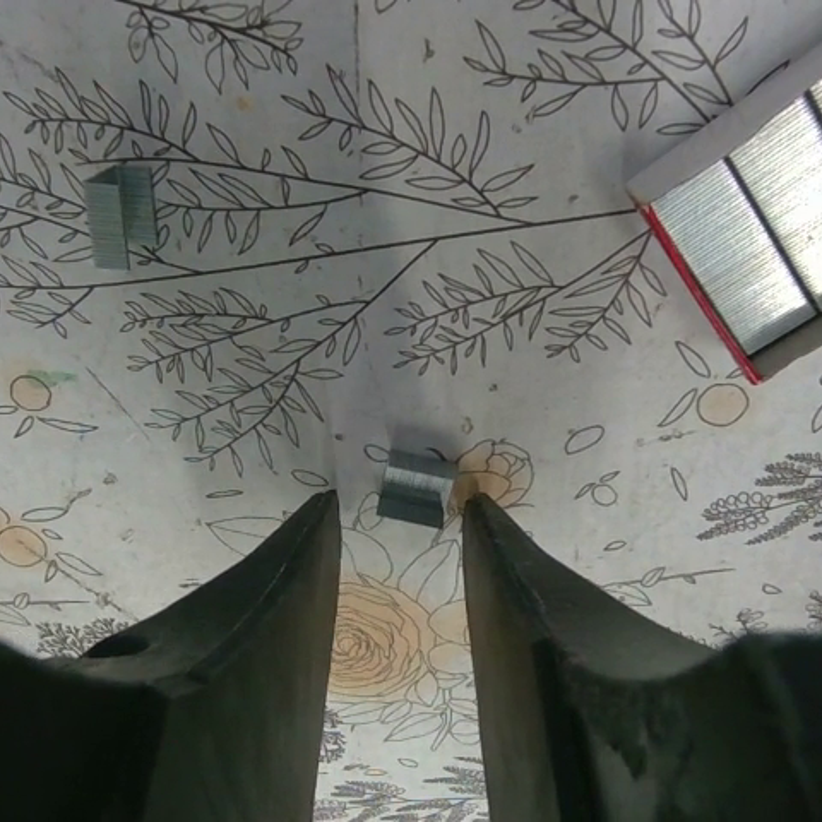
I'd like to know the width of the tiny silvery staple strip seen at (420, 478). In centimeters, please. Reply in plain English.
From the image, the width of the tiny silvery staple strip seen at (420, 478) is estimated at 1.3 cm.
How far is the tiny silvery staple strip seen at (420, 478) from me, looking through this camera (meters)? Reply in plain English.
The depth of the tiny silvery staple strip seen at (420, 478) is 0.146 m.
